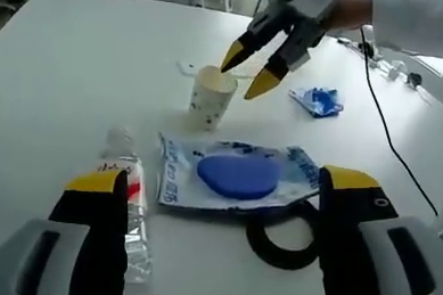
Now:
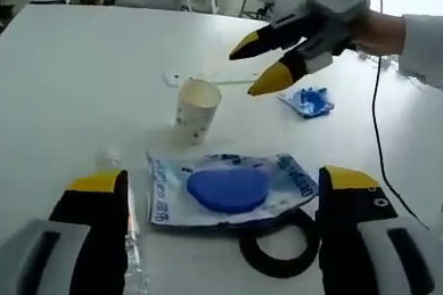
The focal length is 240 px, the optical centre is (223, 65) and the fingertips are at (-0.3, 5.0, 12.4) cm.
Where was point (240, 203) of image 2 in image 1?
[250, 190]
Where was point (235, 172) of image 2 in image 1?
[245, 161]
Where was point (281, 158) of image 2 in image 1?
[292, 151]
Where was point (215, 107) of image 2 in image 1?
[231, 94]
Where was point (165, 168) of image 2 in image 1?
[177, 150]
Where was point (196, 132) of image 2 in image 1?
[209, 118]
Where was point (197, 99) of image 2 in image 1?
[215, 84]
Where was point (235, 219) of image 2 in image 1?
[245, 205]
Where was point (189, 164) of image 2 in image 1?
[201, 148]
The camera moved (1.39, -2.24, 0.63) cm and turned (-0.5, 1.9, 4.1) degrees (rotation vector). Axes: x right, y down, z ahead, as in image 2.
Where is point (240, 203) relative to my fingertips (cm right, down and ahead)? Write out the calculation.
In image 1: (250, 190)
Lens distortion: too large to triangulate
Depth by eye: about 25.2 cm
Right of the camera: about 2.1 cm
Down from the camera: about 16.3 cm
Offset = (right, down, depth) - fingertips = (2.1, 16.3, 25.2) - (-0.3, 5.0, 12.4) = (2.4, 11.3, 12.8) cm
If I closed now, would that point be between the fingertips? no
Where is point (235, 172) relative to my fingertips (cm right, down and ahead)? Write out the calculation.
In image 1: (245, 161)
Lens distortion: too large to triangulate
Depth by eye: about 30.5 cm
Right of the camera: about 1.6 cm
Down from the camera: about 14.5 cm
Offset = (right, down, depth) - fingertips = (1.6, 14.5, 30.5) - (-0.3, 5.0, 12.4) = (1.9, 9.5, 18.1) cm
If I closed now, would that point be between the fingertips? no
